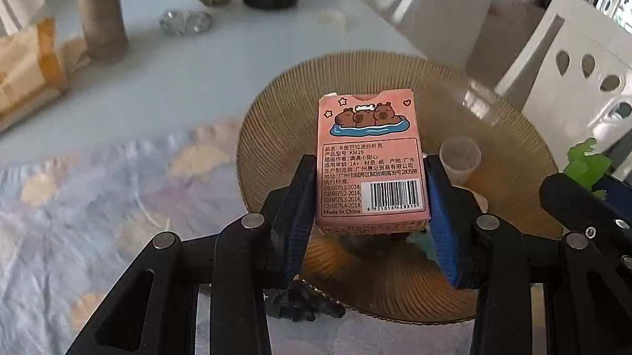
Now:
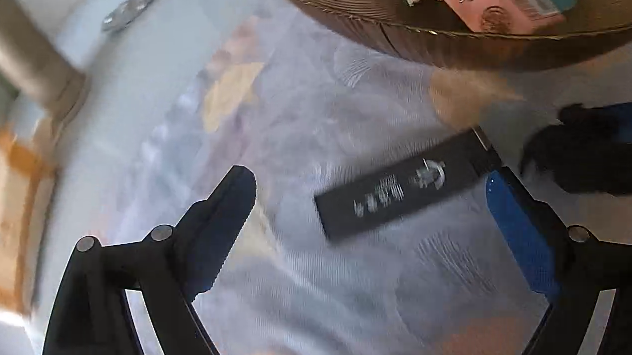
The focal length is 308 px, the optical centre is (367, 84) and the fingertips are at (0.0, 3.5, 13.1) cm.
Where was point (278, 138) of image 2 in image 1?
[201, 210]
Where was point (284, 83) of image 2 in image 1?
[227, 183]
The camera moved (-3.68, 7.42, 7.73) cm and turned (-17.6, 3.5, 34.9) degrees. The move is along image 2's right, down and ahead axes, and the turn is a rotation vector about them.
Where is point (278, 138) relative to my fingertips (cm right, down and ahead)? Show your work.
Match in image 1: (201, 210)
Lens distortion: too large to triangulate
Depth by eye ≈ 16.1 cm
Right of the camera ≈ -4.9 cm
Down from the camera ≈ 2.9 cm
Offset = (right, down, depth) - fingertips = (-4.9, 2.9, 16.1) - (0.0, 3.5, 13.1) = (-4.9, -0.6, 3.0) cm
Is that point where the fingertips would close? no
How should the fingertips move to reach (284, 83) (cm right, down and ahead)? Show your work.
Match in image 1: (227, 183)
Lens distortion: too large to triangulate
Depth by eye ≈ 18.4 cm
Right of the camera = (x - centre x) × depth / focal length = (284 - 367) × 18.4 / 308 = -5.0 cm
Down from the camera = (y - centre y) × depth / focal length = (83 - 84) × 18.4 / 308 = -0.1 cm
Offset = (right, down, depth) - fingertips = (-5.0, -0.1, 18.4) - (0.0, 3.5, 13.1) = (-5.0, -3.6, 5.3) cm
Is that point where the fingertips would close? no
